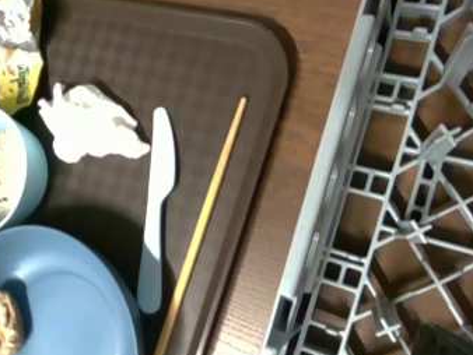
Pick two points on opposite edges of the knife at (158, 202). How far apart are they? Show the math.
Actual span: about 17.0 cm
Endpoints: (148, 313), (167, 112)
Span in the image = sqrt((167 - 148)^2 + (313 - 112)^2) = 202 px
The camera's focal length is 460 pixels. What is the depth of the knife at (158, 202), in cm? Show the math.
Depth = focal length * actual span / span in the image = 460 * 17.0 / 202 = 38.7 cm
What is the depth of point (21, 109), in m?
0.444
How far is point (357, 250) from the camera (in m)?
0.323
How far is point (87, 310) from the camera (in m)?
0.402
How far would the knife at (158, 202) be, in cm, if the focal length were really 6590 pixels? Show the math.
Depth = focal length * actual span / span in the image = 6590 * 17.0 / 202 = 554.6 cm
